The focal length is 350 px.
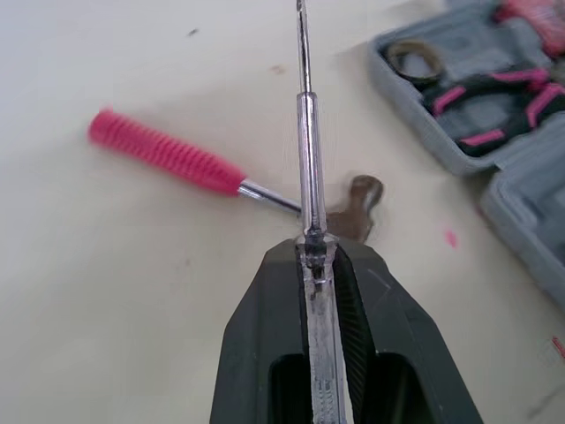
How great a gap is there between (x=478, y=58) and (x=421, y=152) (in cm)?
9.5

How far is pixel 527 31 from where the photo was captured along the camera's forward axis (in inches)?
10.30

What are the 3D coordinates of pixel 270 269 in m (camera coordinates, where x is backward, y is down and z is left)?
(-0.080, 0.013, 0.003)

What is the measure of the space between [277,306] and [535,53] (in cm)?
30.0

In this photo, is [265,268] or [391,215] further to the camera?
[391,215]

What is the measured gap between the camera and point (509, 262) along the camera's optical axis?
0.642 ft

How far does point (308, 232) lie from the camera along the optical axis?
0.332 feet

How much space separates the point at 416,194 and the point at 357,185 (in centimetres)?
3.7

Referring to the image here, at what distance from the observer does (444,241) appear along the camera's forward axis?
0.198 metres

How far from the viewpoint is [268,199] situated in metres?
0.198

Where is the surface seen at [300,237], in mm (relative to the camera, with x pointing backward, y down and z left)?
(-102, 7, -5)

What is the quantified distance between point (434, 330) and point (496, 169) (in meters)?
0.179

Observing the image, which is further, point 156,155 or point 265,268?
point 156,155

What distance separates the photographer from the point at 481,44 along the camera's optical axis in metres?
0.257

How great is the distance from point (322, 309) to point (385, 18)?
0.263 m

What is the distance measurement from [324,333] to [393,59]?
212 millimetres

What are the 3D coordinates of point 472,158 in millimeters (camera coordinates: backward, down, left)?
(-207, -33, -113)

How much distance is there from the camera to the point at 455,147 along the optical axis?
0.205 meters

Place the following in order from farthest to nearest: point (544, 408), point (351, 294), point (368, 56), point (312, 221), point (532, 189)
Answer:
point (368, 56), point (532, 189), point (544, 408), point (312, 221), point (351, 294)

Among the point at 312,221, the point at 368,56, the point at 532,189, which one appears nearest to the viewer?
the point at 312,221

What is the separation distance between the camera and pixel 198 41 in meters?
0.250

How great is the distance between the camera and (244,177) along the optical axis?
0.653ft

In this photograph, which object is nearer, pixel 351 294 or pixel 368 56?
pixel 351 294
